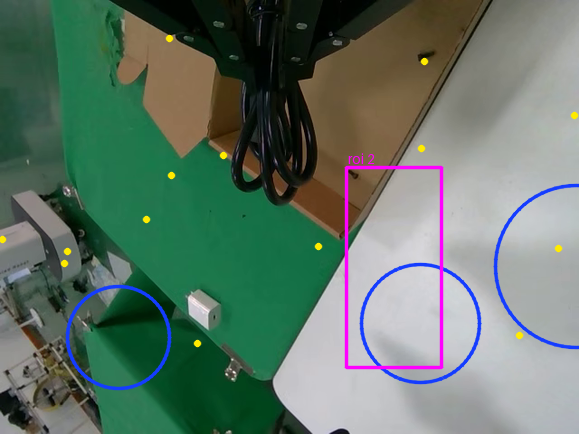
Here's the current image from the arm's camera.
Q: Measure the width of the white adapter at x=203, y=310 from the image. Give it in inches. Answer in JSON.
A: {"estimate_in": 2.7}
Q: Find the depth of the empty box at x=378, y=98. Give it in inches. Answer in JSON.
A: {"estimate_in": 11.6}
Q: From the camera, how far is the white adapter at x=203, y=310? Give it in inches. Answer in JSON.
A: {"estimate_in": 22.4}
